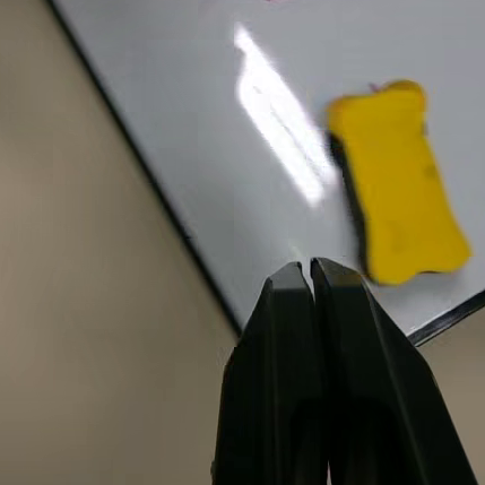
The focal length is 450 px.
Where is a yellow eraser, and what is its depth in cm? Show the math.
Pixel: (412, 235)
Endpoints: (369, 95), (421, 271)
Size in pixels = sqrt((421 - 369)**2 + (271 - 95)**2) = 184 px
Real size ~ 6.6 cm
Distance from the camera = focal length * real size / size in pixels = 450 * 6.6 / 184 = 16.1 cm
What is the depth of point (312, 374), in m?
0.06
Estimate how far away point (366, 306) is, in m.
0.07
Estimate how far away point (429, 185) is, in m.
0.16
